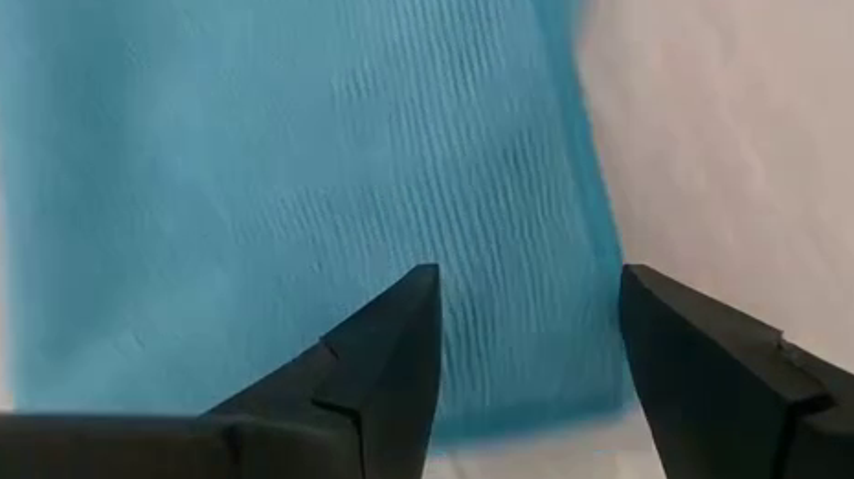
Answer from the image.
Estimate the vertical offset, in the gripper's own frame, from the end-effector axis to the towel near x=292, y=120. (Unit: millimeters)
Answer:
up by 23
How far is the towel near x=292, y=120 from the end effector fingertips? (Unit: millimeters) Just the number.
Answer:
77
